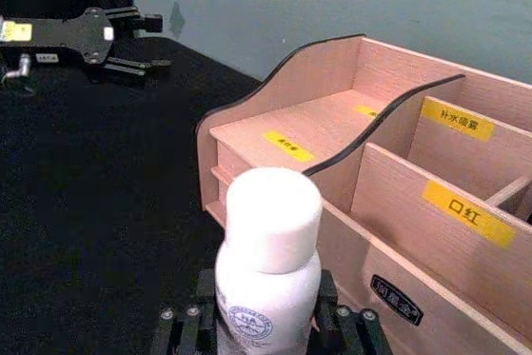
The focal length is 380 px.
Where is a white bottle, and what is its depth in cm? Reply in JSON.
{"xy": [267, 262], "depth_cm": 12.3}
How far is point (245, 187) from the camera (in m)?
0.12
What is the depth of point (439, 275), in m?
0.23
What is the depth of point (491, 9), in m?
0.34
